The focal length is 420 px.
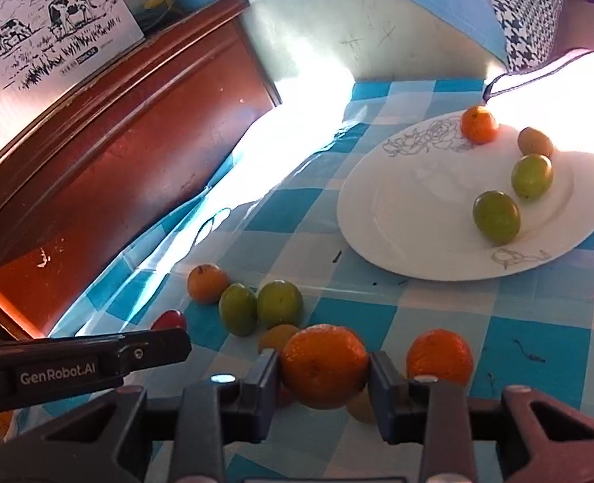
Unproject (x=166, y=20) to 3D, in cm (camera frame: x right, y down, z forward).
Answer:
(-20.8, -34.6, 58.9)

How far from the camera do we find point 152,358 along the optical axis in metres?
0.174

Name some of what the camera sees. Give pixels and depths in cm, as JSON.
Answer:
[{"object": "plate", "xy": [420, 217], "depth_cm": 28.9}]

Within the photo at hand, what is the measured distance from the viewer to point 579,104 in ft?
0.949

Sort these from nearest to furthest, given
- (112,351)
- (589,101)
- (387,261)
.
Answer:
(112,351)
(387,261)
(589,101)

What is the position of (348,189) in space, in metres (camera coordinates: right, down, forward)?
(0.040, -0.040, 0.332)

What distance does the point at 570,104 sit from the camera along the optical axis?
297mm

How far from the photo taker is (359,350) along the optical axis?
5.31 inches

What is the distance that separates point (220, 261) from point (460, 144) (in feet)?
0.740

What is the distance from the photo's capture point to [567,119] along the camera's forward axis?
0.291 metres

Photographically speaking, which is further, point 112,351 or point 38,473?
point 112,351

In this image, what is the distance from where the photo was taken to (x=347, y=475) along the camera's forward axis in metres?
0.184

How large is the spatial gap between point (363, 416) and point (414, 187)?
18.6 centimetres

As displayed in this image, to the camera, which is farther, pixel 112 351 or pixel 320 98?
pixel 320 98

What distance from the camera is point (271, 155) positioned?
0.481 m

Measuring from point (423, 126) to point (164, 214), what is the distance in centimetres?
29.0

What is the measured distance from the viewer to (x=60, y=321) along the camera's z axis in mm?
366

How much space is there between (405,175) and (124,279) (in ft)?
0.970
